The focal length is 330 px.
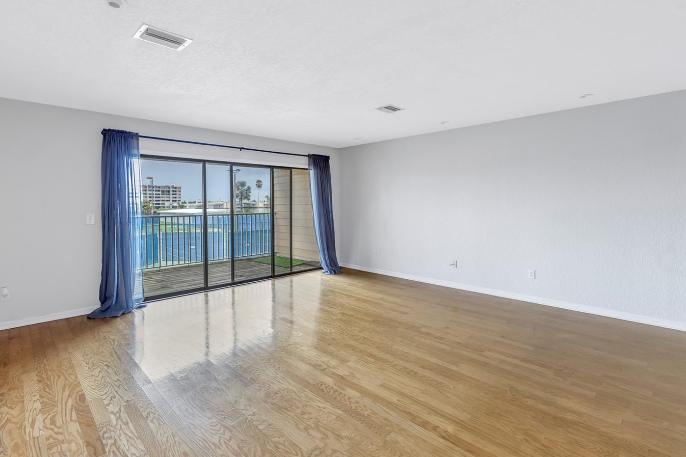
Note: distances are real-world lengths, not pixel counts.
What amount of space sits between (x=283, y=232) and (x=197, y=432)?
14.7 ft

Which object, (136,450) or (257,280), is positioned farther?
(257,280)

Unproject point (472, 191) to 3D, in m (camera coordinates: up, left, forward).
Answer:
(0.57, -1.99, 5.10)

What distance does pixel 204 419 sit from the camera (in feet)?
7.01

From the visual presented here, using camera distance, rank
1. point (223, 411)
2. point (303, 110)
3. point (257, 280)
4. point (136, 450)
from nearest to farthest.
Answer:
point (136, 450), point (223, 411), point (303, 110), point (257, 280)

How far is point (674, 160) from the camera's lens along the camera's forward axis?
11.6ft

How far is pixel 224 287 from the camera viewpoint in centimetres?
539

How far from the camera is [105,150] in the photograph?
4.10 metres

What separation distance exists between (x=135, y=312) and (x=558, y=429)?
4494mm

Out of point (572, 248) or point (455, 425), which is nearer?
point (455, 425)

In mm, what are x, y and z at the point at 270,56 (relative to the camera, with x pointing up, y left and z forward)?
(1346, 571, 2568)

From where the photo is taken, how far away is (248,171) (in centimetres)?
571

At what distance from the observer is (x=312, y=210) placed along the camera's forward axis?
21.6 ft

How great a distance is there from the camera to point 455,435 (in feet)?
6.55

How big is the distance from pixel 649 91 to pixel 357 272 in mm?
4916

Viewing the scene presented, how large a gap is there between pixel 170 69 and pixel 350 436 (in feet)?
10.1

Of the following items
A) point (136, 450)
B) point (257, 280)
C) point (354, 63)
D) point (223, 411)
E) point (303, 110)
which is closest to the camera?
point (136, 450)

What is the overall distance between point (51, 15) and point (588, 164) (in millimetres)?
5216

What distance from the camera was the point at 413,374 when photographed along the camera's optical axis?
2.69 m

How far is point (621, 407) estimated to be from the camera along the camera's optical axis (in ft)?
7.42

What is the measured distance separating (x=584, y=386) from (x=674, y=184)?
8.63 ft

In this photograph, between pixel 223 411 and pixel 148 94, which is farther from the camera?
pixel 148 94

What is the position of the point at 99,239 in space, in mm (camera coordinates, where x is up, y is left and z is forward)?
(-127, 3049, 4185)
